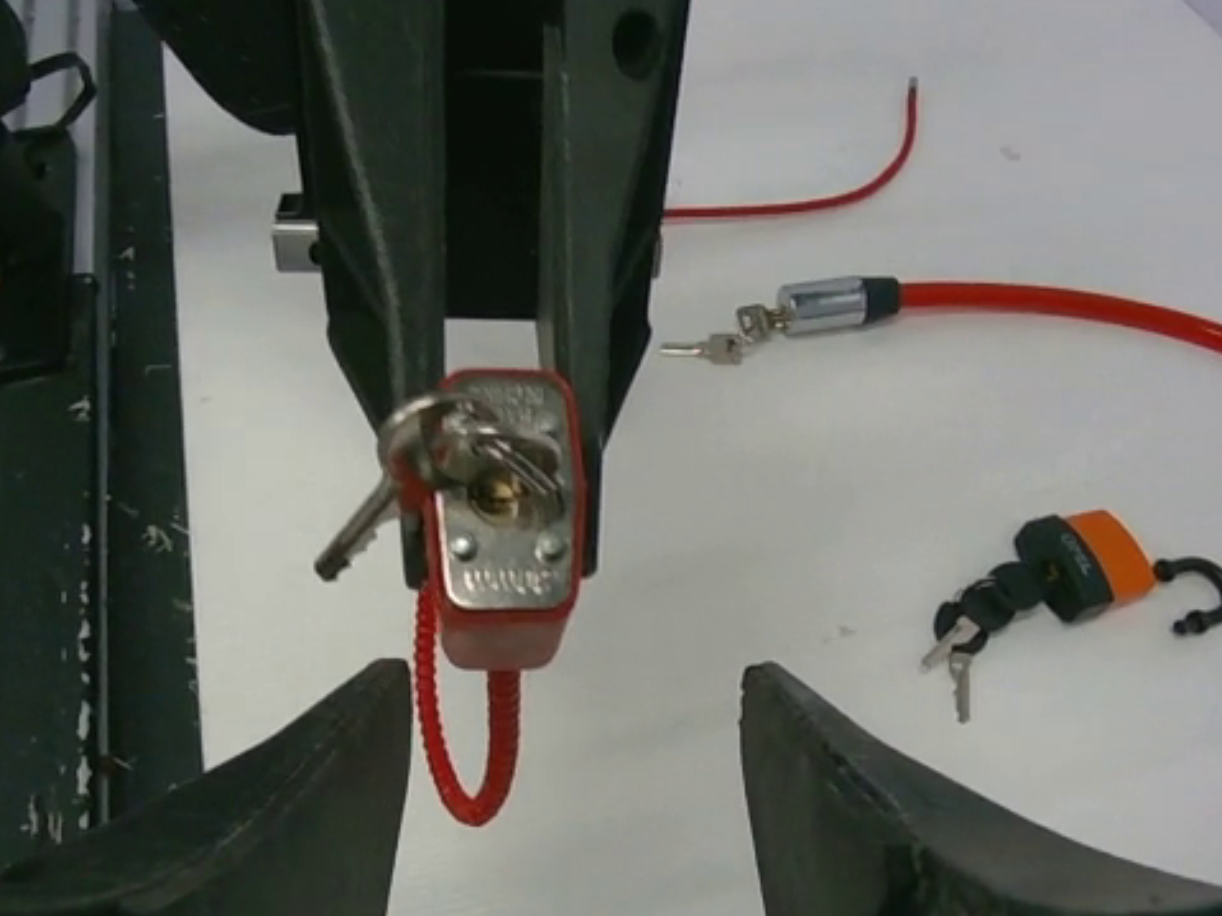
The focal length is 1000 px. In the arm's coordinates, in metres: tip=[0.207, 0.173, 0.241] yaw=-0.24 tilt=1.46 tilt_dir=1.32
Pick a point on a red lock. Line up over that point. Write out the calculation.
Red lock: at (501, 539)
Spot straight below the gripper: (576, 687)
Error right in the picture: about -0.009 m
Error up in the picture: about -0.001 m
Picture right, in the arm's axes = (cos(yaw), sin(yaw)) = (cos(-0.24), sin(-0.24)) = (0.971, -0.238)
Picture up, in the arm's axes = (-sin(yaw), cos(yaw)) = (0.238, 0.971)
Move = error right * picture right + error up * picture up = -0.009 * (0.971, -0.238) + (-0.001) * (0.238, 0.971) = (-0.009, 0.001) m
New position = tip + move = (0.207, 0.173) + (-0.009, 0.001) = (0.198, 0.174) m
Length of the move = sqrt((-0.009)^2 + 0.001^2) = 0.009 m
Already lined up (within 0.02 m)? 0.009 < 0.02, so yes
